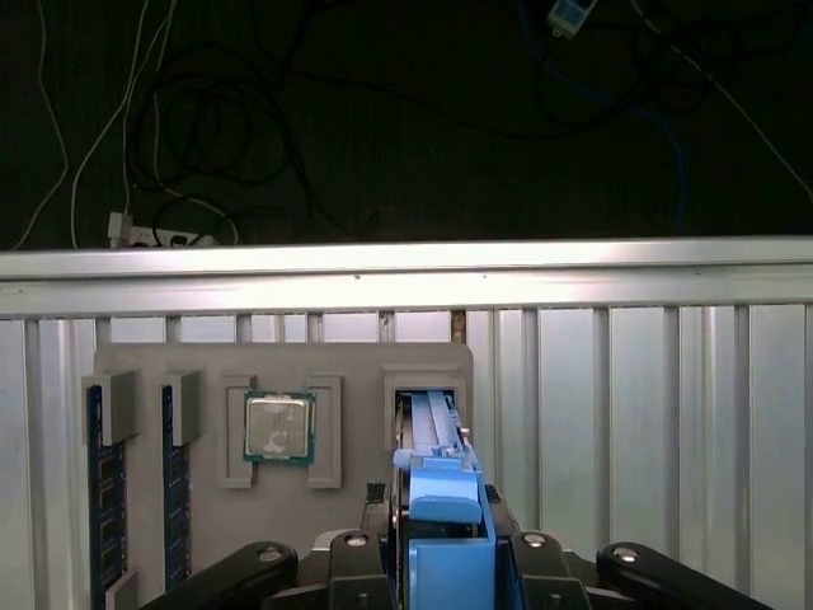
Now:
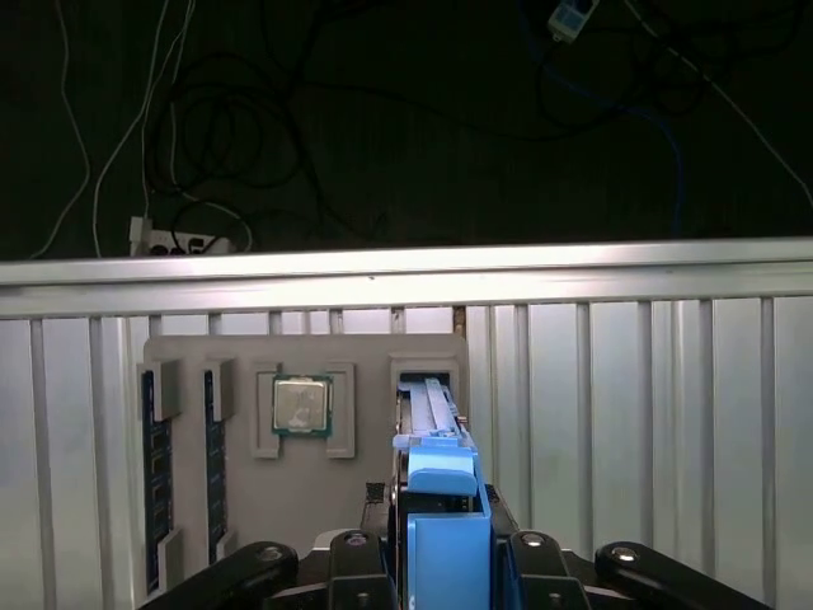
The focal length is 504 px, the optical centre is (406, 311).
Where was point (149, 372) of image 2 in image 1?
[96, 387]
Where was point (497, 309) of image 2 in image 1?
[502, 314]
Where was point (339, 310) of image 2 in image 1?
[319, 314]
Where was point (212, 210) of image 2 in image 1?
[197, 206]
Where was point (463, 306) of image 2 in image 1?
[462, 311]
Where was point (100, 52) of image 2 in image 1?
[80, 40]
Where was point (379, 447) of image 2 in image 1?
[369, 475]
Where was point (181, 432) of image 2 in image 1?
[136, 457]
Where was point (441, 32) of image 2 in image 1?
[437, 25]
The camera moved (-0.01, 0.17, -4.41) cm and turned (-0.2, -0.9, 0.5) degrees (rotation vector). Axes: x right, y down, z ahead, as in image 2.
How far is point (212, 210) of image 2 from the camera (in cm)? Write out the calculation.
In image 1: (197, 206)
Lens distortion: small
With the camera's turn undone = (197, 206) rotated by (0.2, 0.9, -0.5) degrees = (205, 207)
Parallax in x = 205 - 212 = -7 px, too small to triangulate
Depth ~ 117.1 cm
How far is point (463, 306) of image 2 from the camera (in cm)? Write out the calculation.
In image 1: (462, 311)
Lens distortion: small
With the camera's turn undone = (462, 311) rotated by (0.2, 0.9, -0.5) degrees = (470, 309)
Parallax in x = 470 - 463 = 7 px, too small to triangulate
Depth ~ 32.8 cm
